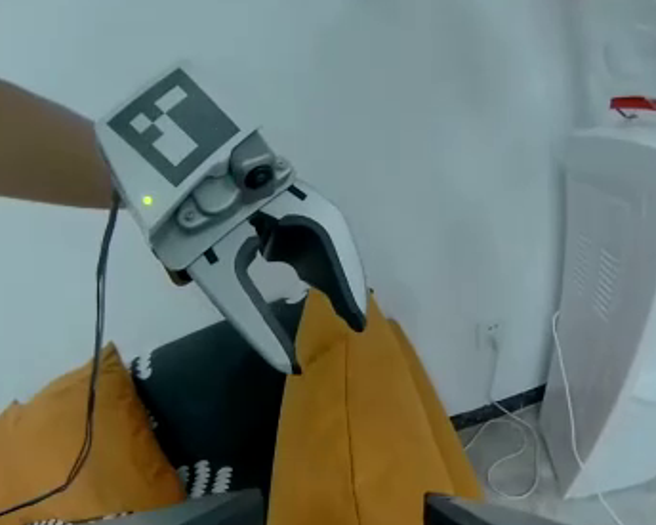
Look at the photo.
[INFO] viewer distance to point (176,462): 571 millimetres.
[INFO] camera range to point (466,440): 758 millimetres.
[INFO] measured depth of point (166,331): 628 millimetres.
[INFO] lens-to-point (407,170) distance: 550 millimetres.
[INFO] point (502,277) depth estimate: 629 millimetres.
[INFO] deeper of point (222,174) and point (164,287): Point (164,287).
